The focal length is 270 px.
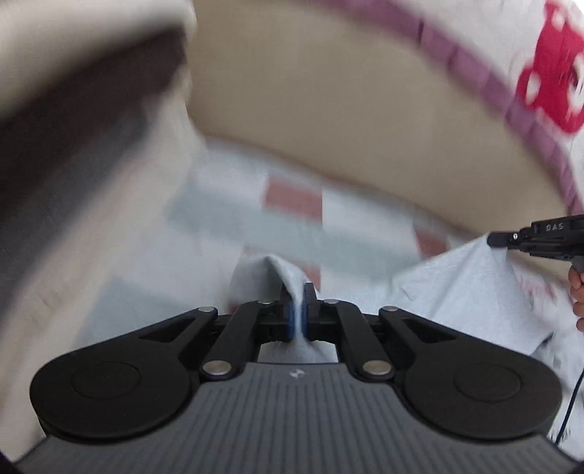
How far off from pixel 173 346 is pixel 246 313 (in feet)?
0.105

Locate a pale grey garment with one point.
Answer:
(471, 292)

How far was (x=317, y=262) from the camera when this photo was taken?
26.4cm

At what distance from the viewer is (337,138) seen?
1.181ft

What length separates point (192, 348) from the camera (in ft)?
0.242

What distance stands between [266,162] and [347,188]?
119mm

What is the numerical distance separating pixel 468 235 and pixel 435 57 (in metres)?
0.297

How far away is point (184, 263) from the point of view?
0.717 feet

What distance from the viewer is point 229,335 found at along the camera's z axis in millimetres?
79

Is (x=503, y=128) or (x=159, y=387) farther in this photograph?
(x=503, y=128)

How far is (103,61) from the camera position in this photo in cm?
11.7

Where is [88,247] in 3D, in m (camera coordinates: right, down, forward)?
(-0.166, 0.011, 0.176)

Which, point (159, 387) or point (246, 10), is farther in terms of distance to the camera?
point (246, 10)

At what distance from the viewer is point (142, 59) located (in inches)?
6.12

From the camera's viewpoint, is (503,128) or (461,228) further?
(461,228)

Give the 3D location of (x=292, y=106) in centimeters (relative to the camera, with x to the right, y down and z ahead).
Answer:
(-0.1, -17.3, 34.2)

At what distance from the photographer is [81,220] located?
0.566 feet

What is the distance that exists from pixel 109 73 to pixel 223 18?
0.748 feet

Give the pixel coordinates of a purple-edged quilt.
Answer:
(548,73)
